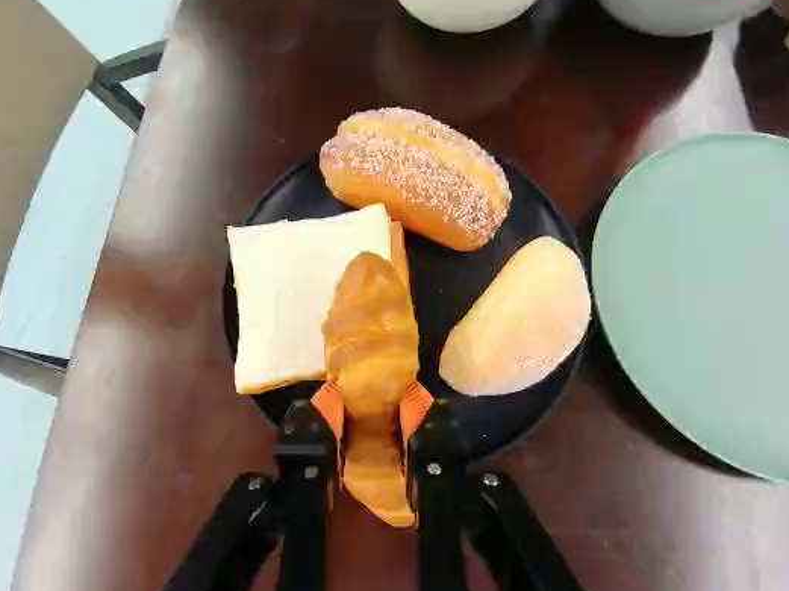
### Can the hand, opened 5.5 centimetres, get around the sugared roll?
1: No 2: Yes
1

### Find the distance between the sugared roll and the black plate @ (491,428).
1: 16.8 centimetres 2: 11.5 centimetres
1

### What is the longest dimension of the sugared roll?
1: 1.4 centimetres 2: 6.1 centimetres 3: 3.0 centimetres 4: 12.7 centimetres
4

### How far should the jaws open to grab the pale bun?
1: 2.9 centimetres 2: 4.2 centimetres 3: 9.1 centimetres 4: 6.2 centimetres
4

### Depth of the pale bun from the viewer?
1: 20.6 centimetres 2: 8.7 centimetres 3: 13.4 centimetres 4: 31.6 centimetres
1

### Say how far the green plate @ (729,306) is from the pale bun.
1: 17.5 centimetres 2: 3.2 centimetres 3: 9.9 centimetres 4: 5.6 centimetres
1

